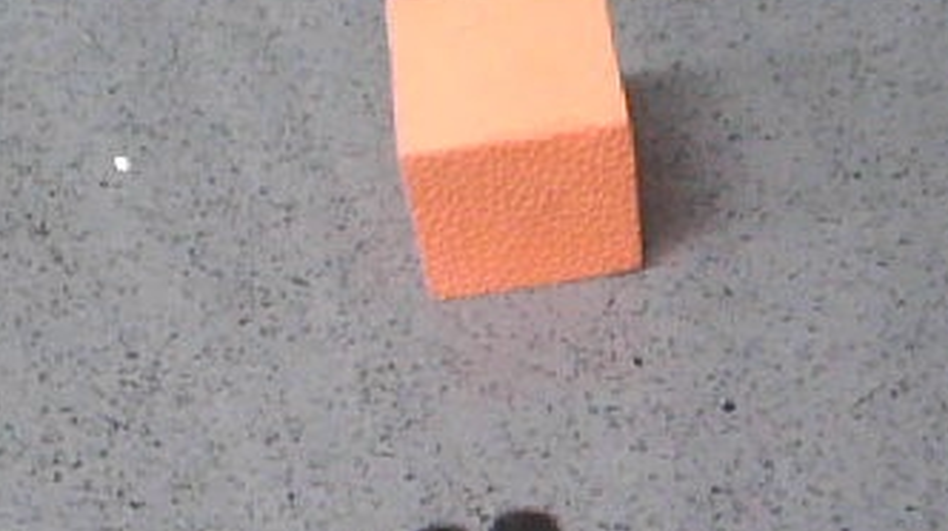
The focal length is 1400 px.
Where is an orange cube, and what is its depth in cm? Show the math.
Pixel: (509, 104)
Endpoints: (397, 149), (626, 116)
Apparent span = sqrt((626 - 397)**2 + (149 - 116)**2) = 231 px
Actual span ~ 5.7 cm
Depth = focal length * actual span / apparent span = 1400 * 5.7 / 231 = 34.5 cm
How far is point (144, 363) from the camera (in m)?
0.388
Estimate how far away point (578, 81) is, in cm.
35.3
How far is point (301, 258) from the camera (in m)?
0.406
